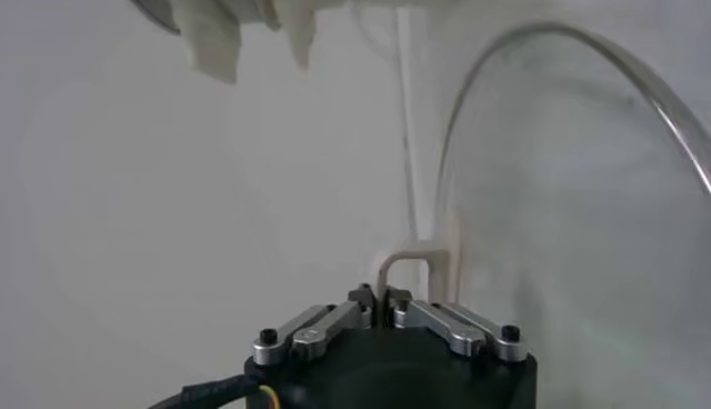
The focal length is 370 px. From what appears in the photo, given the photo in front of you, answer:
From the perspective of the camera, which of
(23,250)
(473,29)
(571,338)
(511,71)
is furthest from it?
(23,250)

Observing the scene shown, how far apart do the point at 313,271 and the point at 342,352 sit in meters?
0.395

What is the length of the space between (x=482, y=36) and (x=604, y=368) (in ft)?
0.691

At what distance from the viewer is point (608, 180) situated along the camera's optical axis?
15.5cm

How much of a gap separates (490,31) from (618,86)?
0.117 meters

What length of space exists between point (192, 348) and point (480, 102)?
52.0 cm

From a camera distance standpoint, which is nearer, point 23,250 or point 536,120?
point 536,120

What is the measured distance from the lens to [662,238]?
133 mm

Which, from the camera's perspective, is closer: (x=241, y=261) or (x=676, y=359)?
(x=676, y=359)

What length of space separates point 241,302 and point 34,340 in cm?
30.2

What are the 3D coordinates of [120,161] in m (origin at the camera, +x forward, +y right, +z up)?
(0.518, -0.335, 0.069)

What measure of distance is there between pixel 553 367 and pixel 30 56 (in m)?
0.698

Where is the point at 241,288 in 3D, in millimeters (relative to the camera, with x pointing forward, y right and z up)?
(543, -169, -115)

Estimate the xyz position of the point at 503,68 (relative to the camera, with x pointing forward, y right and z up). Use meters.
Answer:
(0.226, 0.092, 0.088)

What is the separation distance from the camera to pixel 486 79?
0.828ft

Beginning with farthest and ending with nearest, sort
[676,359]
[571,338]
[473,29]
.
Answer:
[473,29] → [571,338] → [676,359]

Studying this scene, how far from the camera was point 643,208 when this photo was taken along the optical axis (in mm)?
139

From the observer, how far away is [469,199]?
314mm

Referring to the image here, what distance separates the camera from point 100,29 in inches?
19.72

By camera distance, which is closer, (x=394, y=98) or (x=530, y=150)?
(x=530, y=150)

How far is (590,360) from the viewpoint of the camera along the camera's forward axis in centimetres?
18.0

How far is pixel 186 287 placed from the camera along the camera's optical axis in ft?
1.765

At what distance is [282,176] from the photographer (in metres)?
0.536
